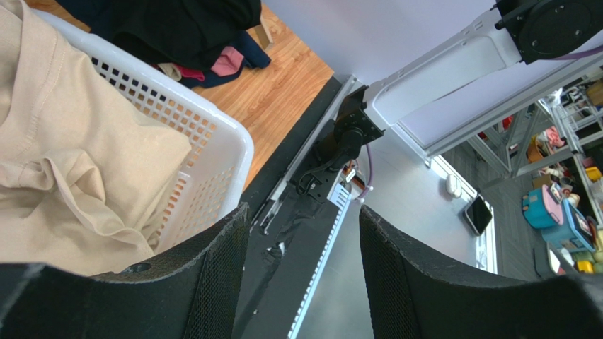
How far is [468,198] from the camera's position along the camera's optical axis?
0.850 m

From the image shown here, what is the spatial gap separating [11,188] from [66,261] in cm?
7.5

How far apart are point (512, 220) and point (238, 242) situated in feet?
12.004

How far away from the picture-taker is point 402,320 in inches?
3.22

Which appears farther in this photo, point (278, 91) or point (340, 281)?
point (278, 91)

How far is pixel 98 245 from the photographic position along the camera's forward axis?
0.825ft

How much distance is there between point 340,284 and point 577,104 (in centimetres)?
447.7

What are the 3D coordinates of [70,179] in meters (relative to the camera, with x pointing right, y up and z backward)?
(-0.203, -0.006, -0.259)

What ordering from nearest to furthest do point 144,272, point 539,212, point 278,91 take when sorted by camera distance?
point 144,272 < point 278,91 < point 539,212

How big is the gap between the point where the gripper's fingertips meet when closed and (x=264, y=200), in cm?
34.0

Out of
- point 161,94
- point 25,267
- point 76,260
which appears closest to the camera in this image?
point 25,267

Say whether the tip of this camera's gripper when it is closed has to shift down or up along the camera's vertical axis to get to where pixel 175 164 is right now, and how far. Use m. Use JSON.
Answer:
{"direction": "up", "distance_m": 0.026}

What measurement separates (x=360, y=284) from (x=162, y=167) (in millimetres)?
361

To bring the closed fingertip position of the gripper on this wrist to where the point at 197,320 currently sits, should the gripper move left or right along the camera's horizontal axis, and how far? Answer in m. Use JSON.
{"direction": "left", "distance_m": 0.026}

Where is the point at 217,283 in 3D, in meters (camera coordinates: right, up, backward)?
(-0.027, -0.034, -0.094)

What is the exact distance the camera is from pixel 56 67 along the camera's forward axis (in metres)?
0.274

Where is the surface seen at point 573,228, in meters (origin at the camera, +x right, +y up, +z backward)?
(2.770, -0.583, -3.131)

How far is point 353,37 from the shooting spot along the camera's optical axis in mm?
731

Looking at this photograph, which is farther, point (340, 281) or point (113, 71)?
point (340, 281)

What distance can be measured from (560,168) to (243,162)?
16.958ft

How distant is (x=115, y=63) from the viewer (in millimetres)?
315

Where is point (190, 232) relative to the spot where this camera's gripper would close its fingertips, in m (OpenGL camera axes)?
(-0.128, -0.048, -0.188)

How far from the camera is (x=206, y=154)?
1.265 feet

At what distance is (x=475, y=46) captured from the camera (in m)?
0.354

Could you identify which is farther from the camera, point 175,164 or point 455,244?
point 455,244

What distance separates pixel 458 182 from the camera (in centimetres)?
81.4

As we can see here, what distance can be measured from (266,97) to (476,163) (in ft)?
10.217
